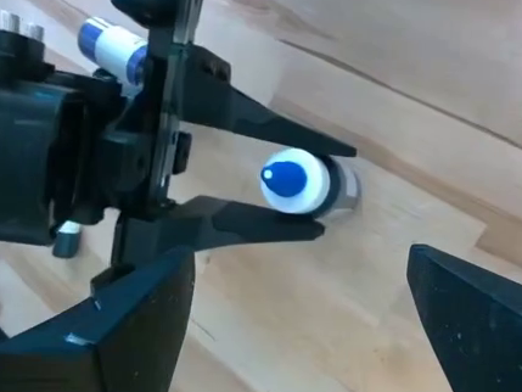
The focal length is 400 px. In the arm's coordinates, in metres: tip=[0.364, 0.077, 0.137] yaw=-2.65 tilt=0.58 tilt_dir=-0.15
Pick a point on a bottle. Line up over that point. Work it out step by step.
Bottle: pixel (308, 182)
Going straight down, the gripper lands at: (405, 225)
Offset right in the image: about -0.024 m
Offset up in the image: about 0.025 m
Image right, in the arm's axes = (cos(yaw), sin(yaw)) = (cos(-2.65), sin(-2.65)) = (-0.882, -0.472)
Image up, in the arm's axes = (-sin(yaw), cos(yaw)) = (0.472, -0.882)
Move = offset right * image right + offset up * image up = -0.024 * (-0.882, -0.472) + 0.025 * (0.472, -0.882) = (0.033, -0.011) m
Target = tip + move = (0.364, 0.077) + (0.033, -0.011) = (0.397, 0.066) m
Length of the move = sqrt(0.033^2 + (-0.011)^2) = 0.035 m
Already lined up (within 0.02 m)? 0.035 >= 0.02, so no
